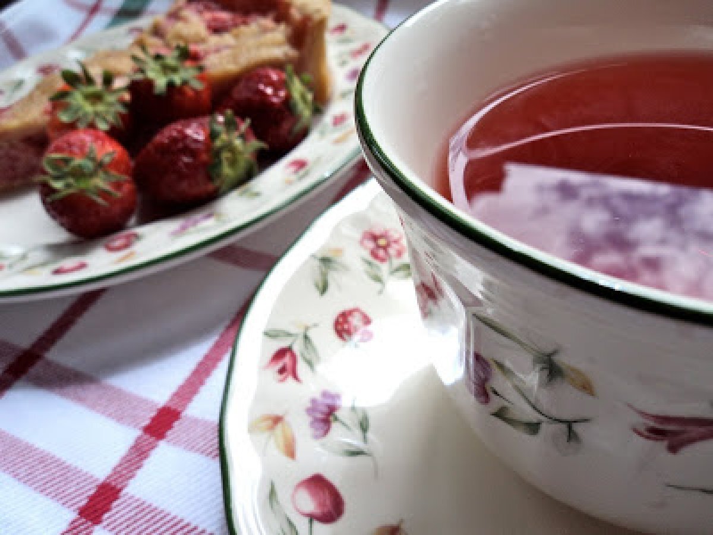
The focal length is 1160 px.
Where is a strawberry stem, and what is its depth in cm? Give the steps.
Pixel: (79, 175)
Edges: (40, 177), (123, 178)
Apparent size = sqrt((123 - 40)**2 + (178 - 177)**2) = 83 px
Real size ~ 2.6 cm
Distance = focal length * real size / apparent size = 1160 * 2.6 / 83 = 36.3 cm
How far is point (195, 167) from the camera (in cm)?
36.5
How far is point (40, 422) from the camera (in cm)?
28.6
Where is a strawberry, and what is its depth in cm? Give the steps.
Pixel: (196, 160)
Edges: (135, 178), (258, 141)
Apparent size = sqrt((258 - 135)**2 + (178 - 141)**2) = 128 px
Real size ~ 4.1 cm
Distance = focal length * real size / apparent size = 1160 * 4.1 / 128 = 37.2 cm
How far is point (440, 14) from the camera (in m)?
0.240
